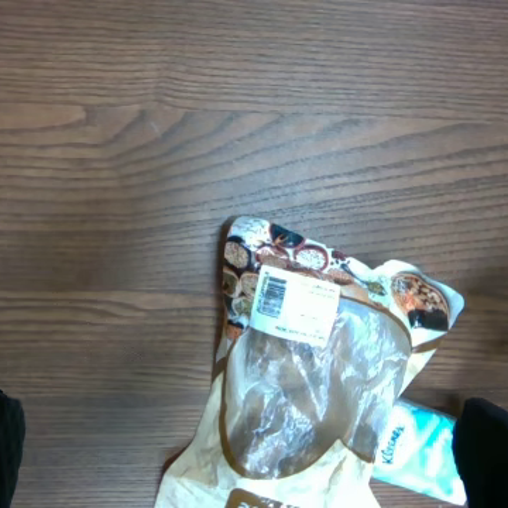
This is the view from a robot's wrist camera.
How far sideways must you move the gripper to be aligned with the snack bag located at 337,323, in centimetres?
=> right 6.1cm
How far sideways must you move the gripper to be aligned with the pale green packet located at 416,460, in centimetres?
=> right 12.1cm
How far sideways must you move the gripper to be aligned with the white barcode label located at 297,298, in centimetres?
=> right 3.6cm
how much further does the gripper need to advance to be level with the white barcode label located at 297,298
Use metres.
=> 0.161m
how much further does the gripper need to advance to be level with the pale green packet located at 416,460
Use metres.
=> 0.143m
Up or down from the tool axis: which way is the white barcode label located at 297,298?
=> down
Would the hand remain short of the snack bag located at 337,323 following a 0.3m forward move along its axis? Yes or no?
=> no
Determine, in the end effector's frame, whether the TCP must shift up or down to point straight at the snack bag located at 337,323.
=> down
